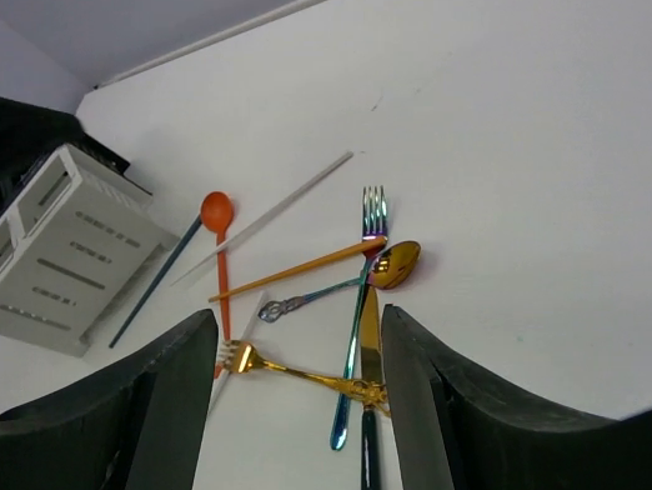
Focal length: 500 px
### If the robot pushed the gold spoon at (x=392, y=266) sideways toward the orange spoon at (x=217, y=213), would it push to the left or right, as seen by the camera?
left

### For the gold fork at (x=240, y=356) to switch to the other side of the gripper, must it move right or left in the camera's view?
right

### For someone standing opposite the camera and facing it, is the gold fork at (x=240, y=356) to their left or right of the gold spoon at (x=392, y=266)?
right

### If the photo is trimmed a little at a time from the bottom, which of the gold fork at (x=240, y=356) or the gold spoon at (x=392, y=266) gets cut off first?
the gold fork

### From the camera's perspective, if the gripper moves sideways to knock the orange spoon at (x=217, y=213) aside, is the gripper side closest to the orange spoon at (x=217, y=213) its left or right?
left

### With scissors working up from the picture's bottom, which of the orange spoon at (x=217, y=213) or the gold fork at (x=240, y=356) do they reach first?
the gold fork

